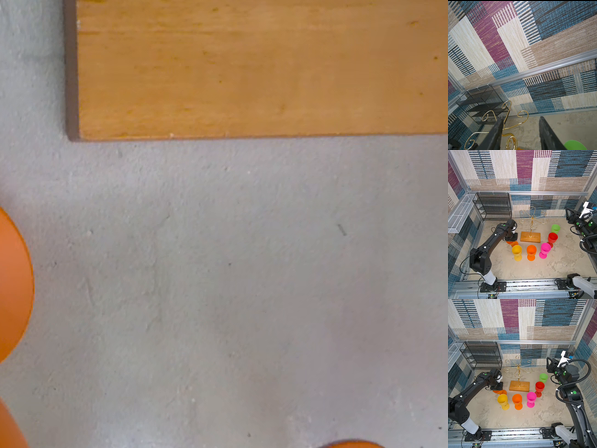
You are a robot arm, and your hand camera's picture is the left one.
Find the distance between the spot at (430,38) and the camera. Tell me briefly. Somewhere near 26 centimeters.
Find the distance between the spot at (261,267) and the camera. Tell me briefly. Somewhere near 26 centimeters.
Find the distance between the spot at (326,164) and the camera. Tell me briefly. Somewhere near 27 centimeters.
